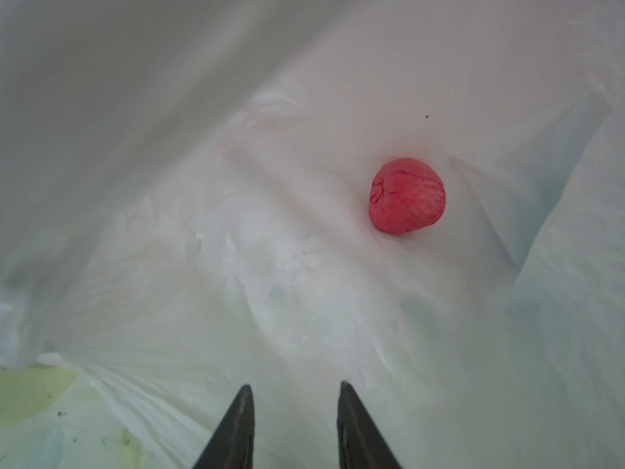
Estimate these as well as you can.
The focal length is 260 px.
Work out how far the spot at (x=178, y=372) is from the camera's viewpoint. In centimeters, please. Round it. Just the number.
15
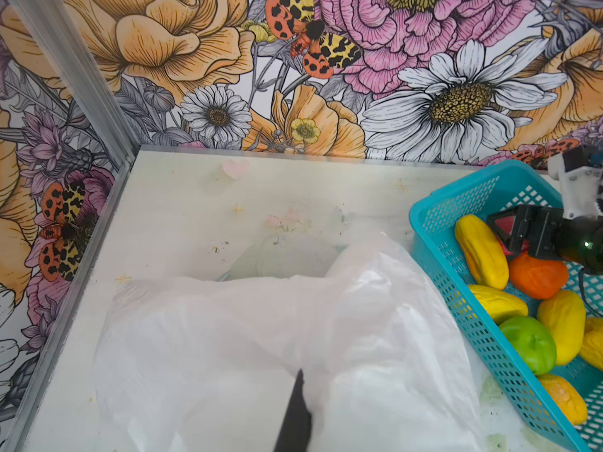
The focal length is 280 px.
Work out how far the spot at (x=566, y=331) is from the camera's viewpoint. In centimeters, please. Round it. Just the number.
38
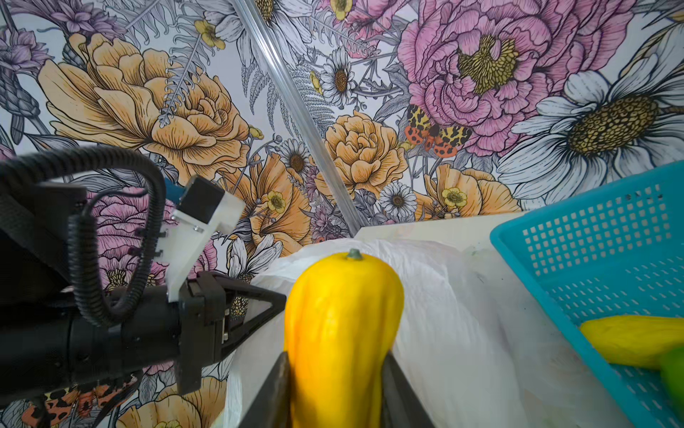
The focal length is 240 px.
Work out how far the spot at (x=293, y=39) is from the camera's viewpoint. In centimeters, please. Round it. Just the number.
65
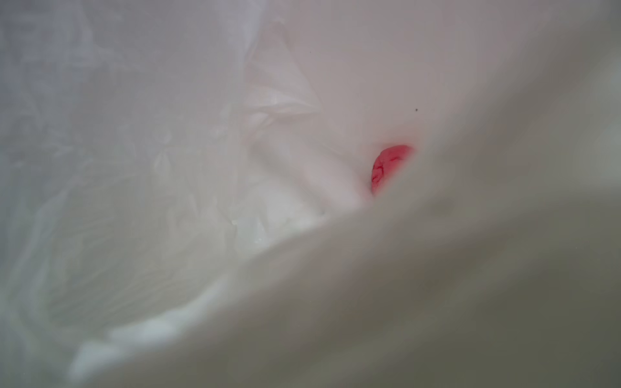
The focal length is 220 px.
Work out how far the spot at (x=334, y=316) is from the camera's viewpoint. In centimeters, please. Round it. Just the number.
16
